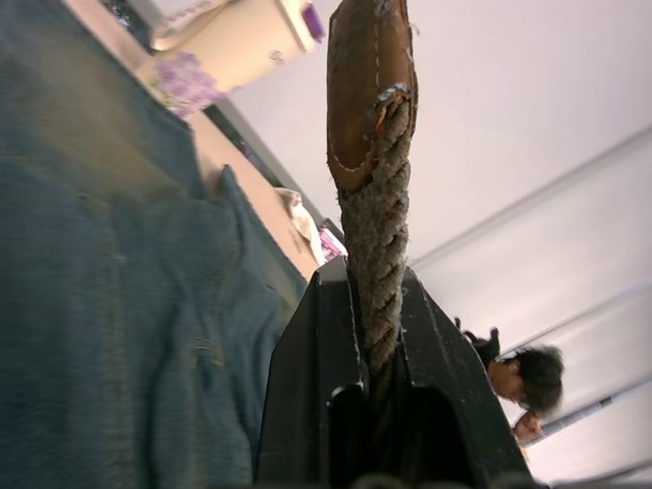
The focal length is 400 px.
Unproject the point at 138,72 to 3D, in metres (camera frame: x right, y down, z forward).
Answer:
(-0.186, -0.170, 0.392)

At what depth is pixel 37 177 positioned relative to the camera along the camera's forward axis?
18.8 centimetres

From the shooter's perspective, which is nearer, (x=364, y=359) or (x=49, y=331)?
(x=364, y=359)

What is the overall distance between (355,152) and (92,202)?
0.661ft

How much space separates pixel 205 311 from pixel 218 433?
3.15 inches

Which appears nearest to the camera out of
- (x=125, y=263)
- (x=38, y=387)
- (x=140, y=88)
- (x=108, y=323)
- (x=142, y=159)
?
(x=38, y=387)

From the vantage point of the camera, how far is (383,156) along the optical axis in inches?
2.47

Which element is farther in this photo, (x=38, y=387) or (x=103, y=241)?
(x=103, y=241)

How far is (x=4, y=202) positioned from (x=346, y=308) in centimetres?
16.9

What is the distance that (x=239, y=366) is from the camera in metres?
0.264

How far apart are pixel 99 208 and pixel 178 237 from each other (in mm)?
68

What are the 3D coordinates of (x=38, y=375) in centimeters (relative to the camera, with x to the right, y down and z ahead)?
(-10.3, 4.7, 14.1)

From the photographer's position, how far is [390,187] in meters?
0.062

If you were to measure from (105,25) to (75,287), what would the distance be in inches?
12.61

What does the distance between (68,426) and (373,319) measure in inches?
5.45

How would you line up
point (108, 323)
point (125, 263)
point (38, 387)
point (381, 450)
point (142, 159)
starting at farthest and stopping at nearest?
1. point (142, 159)
2. point (125, 263)
3. point (108, 323)
4. point (38, 387)
5. point (381, 450)

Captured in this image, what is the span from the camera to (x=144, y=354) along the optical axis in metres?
0.194

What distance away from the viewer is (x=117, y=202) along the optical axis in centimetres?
24.1

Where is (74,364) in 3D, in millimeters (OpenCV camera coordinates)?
(-99, 48, 157)

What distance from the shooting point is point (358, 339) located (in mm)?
63

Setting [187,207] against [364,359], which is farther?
[187,207]

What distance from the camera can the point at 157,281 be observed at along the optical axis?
0.234 meters

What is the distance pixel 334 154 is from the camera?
0.071 m
